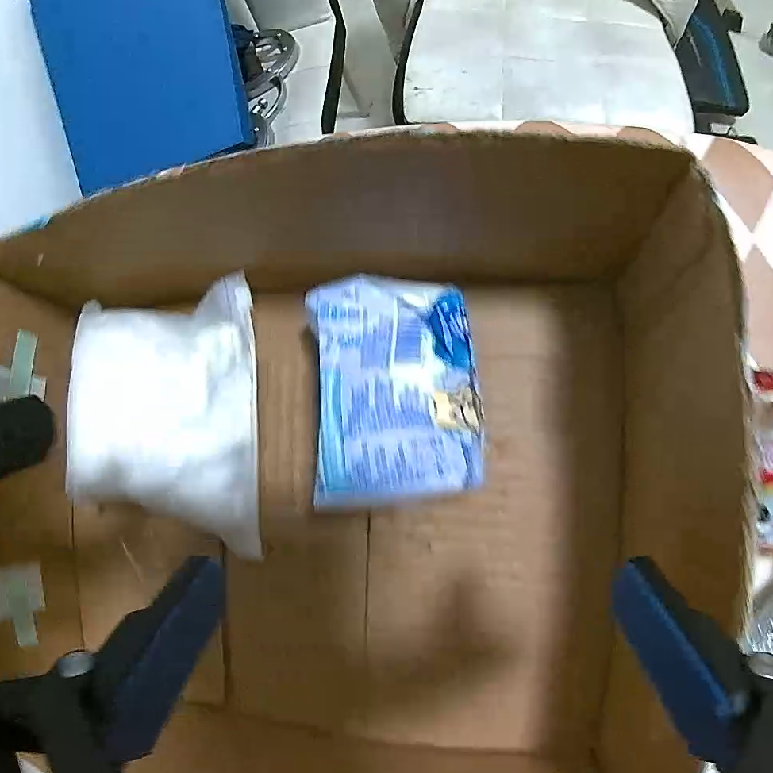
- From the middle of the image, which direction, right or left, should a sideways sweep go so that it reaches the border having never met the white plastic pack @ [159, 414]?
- Right.
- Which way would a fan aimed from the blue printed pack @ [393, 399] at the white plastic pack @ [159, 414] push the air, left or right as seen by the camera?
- Left.
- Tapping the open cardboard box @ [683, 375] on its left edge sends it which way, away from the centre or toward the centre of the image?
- Away from the centre.
